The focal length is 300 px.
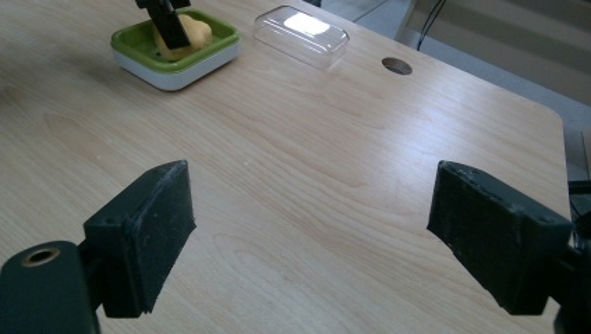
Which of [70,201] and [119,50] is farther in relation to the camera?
[119,50]

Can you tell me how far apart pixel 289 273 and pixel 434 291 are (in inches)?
4.53

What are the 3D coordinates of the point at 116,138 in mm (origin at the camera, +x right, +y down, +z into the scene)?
(-165, -26, 278)

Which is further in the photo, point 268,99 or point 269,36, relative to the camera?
point 269,36

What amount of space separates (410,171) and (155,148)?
0.254 metres

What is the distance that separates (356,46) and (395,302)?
0.389 m

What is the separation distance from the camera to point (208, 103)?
1.090ft

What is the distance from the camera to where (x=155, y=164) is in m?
0.265

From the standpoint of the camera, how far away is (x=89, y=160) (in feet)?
0.846

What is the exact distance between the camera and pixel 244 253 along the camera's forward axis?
229 millimetres

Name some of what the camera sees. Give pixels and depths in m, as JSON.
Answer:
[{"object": "dish", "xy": [174, 53], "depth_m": 0.335}]

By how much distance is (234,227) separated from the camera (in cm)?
24.2

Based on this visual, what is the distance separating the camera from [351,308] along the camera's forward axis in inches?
8.52

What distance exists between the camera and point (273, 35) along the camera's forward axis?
434 millimetres

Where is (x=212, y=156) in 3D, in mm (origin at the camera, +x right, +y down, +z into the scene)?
(-77, -9, 285)

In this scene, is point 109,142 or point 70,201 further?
point 109,142

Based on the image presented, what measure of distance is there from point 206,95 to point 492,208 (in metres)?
0.318

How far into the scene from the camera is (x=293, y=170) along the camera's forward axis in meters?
0.291
